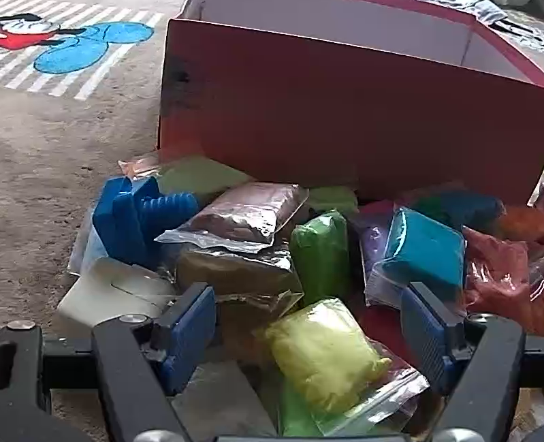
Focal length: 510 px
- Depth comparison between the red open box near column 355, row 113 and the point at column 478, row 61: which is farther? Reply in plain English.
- The point at column 478, row 61 is deeper.
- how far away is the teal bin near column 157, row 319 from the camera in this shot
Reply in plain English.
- There isn't a teal bin in this view.
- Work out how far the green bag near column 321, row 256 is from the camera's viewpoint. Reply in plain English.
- 22.8cm, roughly.
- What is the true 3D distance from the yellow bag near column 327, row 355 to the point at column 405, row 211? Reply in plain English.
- 9.1cm
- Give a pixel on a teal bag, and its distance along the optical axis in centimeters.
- column 423, row 249, 22.7cm
